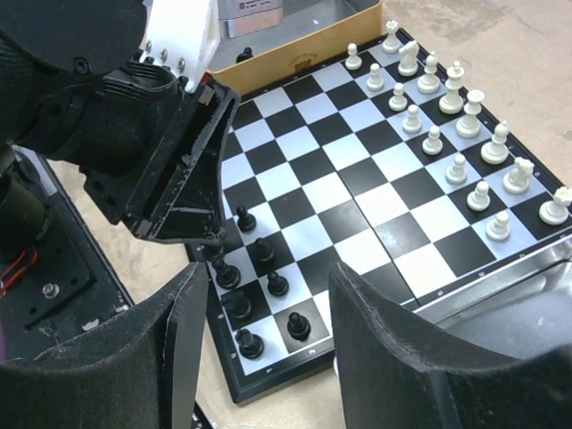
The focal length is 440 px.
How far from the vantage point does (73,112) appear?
0.194 metres

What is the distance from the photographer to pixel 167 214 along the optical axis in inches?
9.65

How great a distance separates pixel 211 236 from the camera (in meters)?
0.301

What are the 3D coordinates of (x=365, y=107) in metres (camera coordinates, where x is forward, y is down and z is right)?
(0.405, -0.098, 0.073)

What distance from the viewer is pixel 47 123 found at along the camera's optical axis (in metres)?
0.190

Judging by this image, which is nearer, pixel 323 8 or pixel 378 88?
pixel 378 88

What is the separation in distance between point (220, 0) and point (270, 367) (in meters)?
0.224

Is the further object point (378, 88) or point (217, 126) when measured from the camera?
point (378, 88)

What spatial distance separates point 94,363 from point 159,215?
18.5 cm

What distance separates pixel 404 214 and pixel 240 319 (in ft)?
0.486

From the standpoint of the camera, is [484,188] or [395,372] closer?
[395,372]

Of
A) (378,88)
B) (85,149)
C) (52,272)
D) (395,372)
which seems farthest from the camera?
(378,88)

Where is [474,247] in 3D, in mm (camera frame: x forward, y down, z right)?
(312, 24, 134)

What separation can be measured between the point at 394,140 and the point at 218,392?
0.249 m

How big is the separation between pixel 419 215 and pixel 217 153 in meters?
0.165

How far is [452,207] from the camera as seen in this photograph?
33.2 cm

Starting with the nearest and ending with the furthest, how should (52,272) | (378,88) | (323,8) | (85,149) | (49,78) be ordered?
(49,78), (85,149), (52,272), (378,88), (323,8)

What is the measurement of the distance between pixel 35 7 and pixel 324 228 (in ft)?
0.822

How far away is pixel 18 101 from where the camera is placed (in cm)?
15.2

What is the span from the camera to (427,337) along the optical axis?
0.082 meters

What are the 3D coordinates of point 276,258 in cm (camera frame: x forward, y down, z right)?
(33.5, 3.5, -0.8)

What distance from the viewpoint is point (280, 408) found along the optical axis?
0.291m

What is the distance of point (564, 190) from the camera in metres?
0.294
